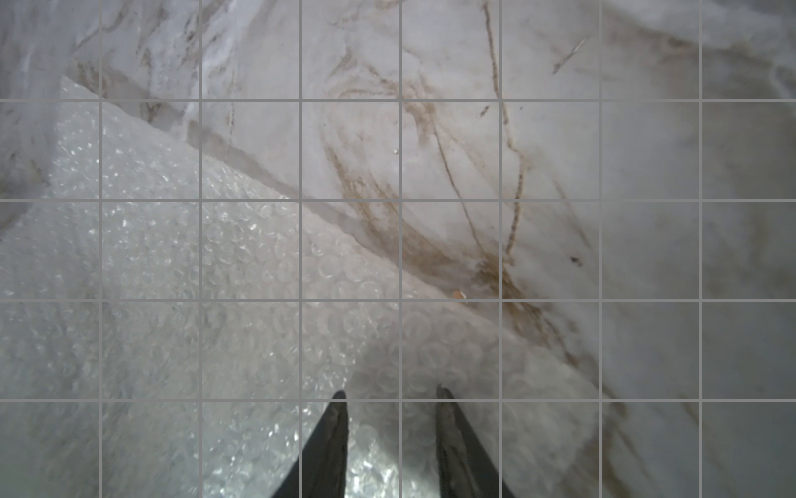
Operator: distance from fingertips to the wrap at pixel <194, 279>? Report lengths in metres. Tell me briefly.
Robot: Roughly 0.117 meters.
